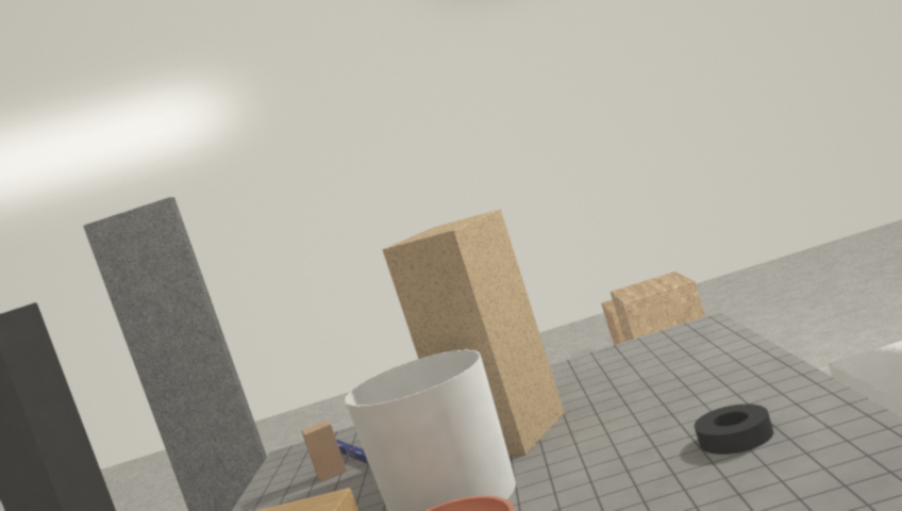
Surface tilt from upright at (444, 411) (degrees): 2 degrees
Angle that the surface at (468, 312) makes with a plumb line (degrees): 0 degrees
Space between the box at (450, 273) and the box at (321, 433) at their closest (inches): 6.2 inches
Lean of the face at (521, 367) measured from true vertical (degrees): 0 degrees
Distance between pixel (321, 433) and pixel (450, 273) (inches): 11.3 inches
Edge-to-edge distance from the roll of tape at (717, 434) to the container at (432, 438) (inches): 7.1 inches
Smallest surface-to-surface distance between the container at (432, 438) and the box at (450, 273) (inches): 1.0 inches
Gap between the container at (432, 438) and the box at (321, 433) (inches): 6.6 inches
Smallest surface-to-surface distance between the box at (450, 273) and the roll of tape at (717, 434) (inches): 7.5 inches
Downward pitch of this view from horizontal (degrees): 6 degrees
